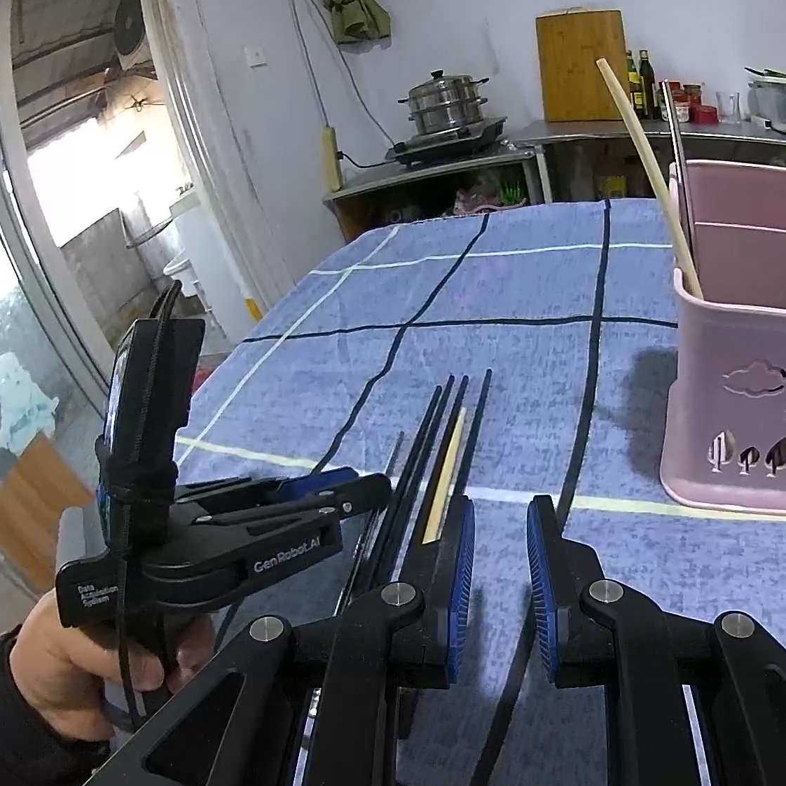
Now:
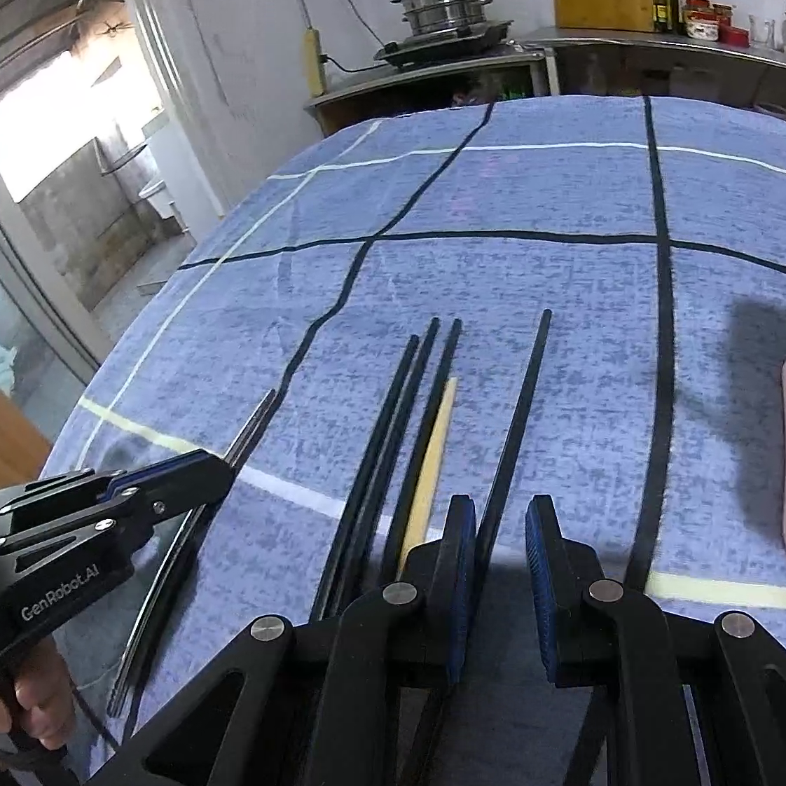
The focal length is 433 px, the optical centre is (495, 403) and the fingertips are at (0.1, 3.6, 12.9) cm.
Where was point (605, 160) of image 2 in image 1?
[568, 260]
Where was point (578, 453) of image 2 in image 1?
[535, 442]
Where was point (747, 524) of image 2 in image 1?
[633, 470]
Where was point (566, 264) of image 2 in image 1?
[534, 339]
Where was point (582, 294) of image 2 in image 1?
[542, 357]
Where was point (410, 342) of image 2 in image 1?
[436, 390]
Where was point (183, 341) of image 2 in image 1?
[265, 393]
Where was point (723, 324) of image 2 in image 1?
[629, 366]
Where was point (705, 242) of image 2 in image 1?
[626, 316]
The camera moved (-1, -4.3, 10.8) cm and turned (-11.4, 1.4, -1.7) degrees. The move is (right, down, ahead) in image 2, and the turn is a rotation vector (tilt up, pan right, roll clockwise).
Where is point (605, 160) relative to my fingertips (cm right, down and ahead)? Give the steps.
In image 1: (568, 260)
Lens distortion: too large to triangulate
Depth: about 26.7 cm
Right of the camera: about 7.9 cm
Down from the camera: about -17.4 cm
From the fingertips = (right, down, depth) - fingertips = (7.9, -17.4, 26.7) - (0.1, 3.6, 12.9) = (7.8, -21.0, 13.8) cm
If I closed now, would that point be between the fingertips? no
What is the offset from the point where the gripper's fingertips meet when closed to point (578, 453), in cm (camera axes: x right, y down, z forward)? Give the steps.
In image 1: (535, 442)
Lens distortion: small
Without the rotation = (535, 442) rotated by (11.4, -1.4, 1.7) degrees = (524, 357)
Shift in y = 357 - 453 = -96 px
Pixels from centre = 357 - 403 = -46 px
Depth = (focal length * move down - pixels from centre * move ahead) / shift = (433 * (-4.3) - (-46) * 10.8) / (-96) = (-1861.9 - (-496.8)) / (-96) = -1365.1 / (-96) = 14.2 cm
Right of the camera = (x - centre x) * depth / focal length = (578 - 495) * 14.2 / 433 = 2.7 cm
Down from the camera = (y - centre y) * depth / focal length = (453 - 403) * 14.2 / 433 = 1.6 cm
From the fingertips = (right, down, depth) - fingertips = (2.7, 1.6, 14.2) - (0.1, 3.6, 12.9) = (2.6, -2.0, 1.3) cm
If I closed now, would that point be between the fingertips? no
